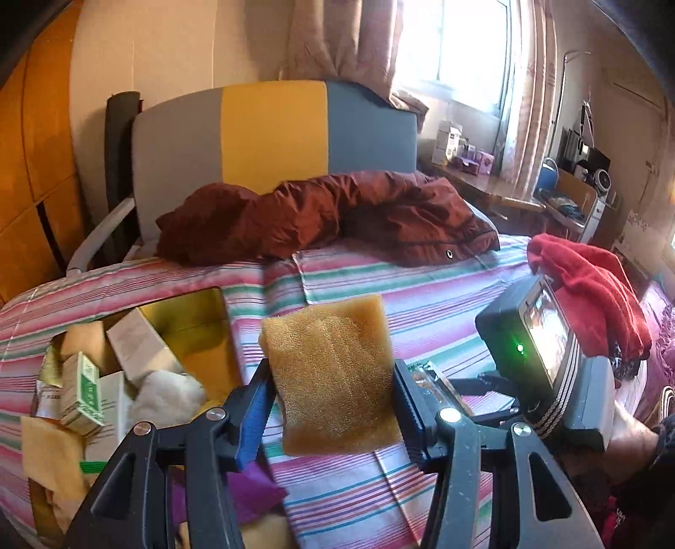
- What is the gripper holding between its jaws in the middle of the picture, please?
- A yellow-brown sponge
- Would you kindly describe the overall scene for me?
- A black two-jawed gripper holds a sponge above a bed in a room, with an open box of assorted items to the left. A reddish-brown garment lies further back in front of a grey, yellow and blue panel. Behind it, a bright window with curtains stands near a desk with various things on it.
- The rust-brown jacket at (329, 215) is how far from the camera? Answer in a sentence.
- In this image, the depth of the rust-brown jacket at (329, 215) is roughly 39 cm.
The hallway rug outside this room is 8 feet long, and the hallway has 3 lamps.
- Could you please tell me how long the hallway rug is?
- 8 feet
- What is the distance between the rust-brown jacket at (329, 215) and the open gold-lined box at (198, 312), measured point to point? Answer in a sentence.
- A string stretched from the rust-brown jacket at (329, 215) to the open gold-lined box at (198, 312) would measure 24 cm.
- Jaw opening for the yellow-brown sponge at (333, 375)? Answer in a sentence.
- The width across the yellow-brown sponge at (333, 375) works out to 5 cm.
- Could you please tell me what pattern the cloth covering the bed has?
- It has multicoloured stripes, including pink, white and green ones.
